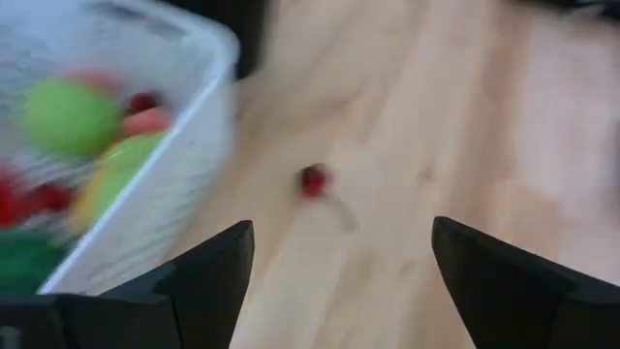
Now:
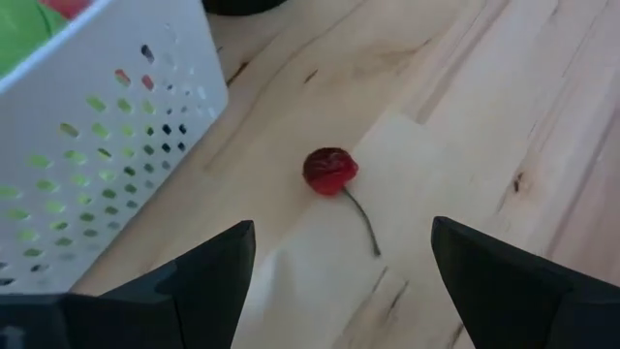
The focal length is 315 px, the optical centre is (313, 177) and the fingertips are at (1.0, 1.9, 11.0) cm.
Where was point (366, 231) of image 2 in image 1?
[340, 218]
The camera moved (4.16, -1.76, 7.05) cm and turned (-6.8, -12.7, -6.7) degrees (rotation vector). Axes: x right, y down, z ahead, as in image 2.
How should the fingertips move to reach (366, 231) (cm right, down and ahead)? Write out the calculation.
Same point in image 1: (340, 218)
Lens distortion: small
Without the rotation = (340, 218) rotated by (6.8, 12.7, 6.7) degrees = (409, 188)
Parallax in x = 409 - 366 = 43 px
Pixels from centre = 409 - 313 = 96 px
Depth = (focal length * move right - pixels from centre * move ahead) / parallax = (315 * 4.16 - 96 * 7.05) / 43 = (1310.4 - 676.8) / 43 = 633.6 / 43 = 14.7 cm
Right of the camera = (x - centre x) * depth / focal length = (366 - 313) * 14.7 / 315 = 2.5 cm
Down from the camera = (y - centre y) * depth / focal length = (231 - 177) * 14.7 / 315 = 2.5 cm
Offset = (right, down, depth) - fingertips = (2.5, 2.5, 14.7) - (1.0, 1.9, 11.0) = (1.5, 0.6, 3.7) cm
Between the fingers? no
